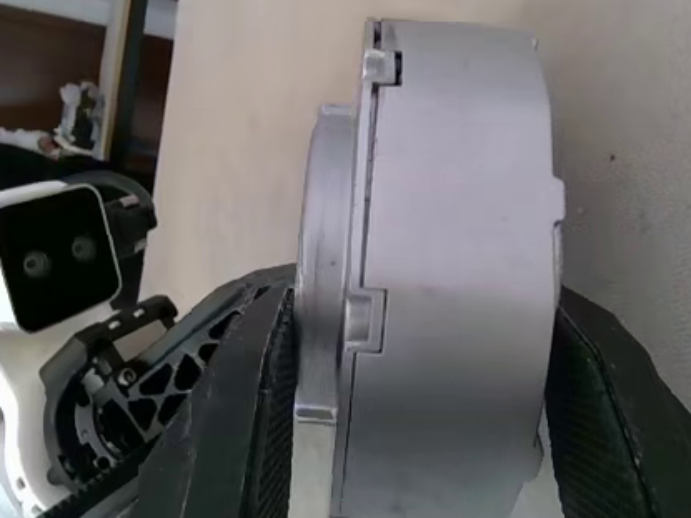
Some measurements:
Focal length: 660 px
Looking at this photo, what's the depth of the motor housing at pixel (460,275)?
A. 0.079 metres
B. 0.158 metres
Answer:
A
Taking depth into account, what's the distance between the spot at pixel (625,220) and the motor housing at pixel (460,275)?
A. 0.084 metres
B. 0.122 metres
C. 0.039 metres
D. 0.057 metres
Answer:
D
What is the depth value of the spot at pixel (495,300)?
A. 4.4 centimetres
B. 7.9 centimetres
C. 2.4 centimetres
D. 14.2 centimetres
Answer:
B
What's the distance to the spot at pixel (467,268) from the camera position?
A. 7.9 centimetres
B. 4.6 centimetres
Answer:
A
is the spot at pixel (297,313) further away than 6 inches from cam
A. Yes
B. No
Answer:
B
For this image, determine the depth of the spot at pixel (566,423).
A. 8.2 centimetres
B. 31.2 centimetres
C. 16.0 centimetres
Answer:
A
